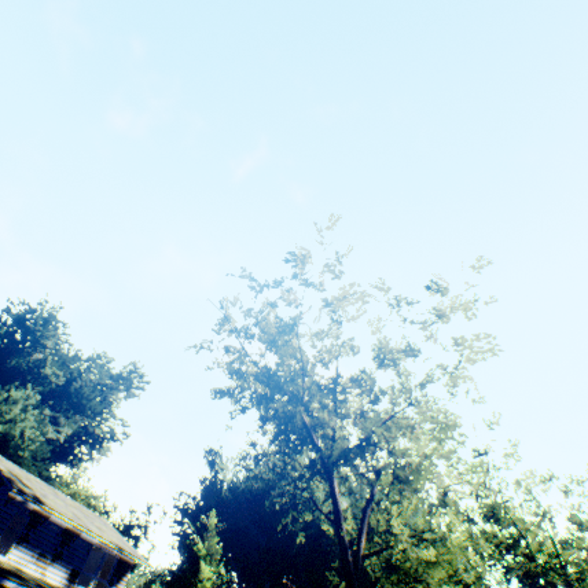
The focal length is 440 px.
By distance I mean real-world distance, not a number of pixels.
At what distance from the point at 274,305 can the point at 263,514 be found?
2045 inches

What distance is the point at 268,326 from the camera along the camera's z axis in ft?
80.5

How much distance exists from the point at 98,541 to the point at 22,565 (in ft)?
15.5

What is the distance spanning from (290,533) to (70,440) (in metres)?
35.4

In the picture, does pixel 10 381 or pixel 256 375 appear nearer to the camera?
pixel 256 375

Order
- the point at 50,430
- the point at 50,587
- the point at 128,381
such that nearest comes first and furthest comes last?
the point at 50,587, the point at 50,430, the point at 128,381

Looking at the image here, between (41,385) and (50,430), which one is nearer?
(50,430)

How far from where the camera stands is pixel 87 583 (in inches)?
1119

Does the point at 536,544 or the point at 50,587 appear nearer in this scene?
the point at 50,587

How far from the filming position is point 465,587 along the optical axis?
226 feet

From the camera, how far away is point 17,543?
72.5 feet

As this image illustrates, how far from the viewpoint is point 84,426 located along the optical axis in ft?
139

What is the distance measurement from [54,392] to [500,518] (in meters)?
46.0

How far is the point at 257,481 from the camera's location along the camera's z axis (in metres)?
71.1

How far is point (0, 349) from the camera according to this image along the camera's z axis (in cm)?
4533

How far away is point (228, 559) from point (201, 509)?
27.9ft

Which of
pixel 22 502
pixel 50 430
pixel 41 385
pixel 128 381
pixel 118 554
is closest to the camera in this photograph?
pixel 22 502

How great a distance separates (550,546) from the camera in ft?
140

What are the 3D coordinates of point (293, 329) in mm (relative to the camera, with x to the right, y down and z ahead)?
(-180, 1797, 22251)

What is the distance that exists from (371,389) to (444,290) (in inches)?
230

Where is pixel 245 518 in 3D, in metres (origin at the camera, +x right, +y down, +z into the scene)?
(-8.15, 35.48, 70.25)

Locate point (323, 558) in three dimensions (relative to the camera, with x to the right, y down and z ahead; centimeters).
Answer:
(355, 3652, 6309)

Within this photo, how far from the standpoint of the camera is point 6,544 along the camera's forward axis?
862 inches
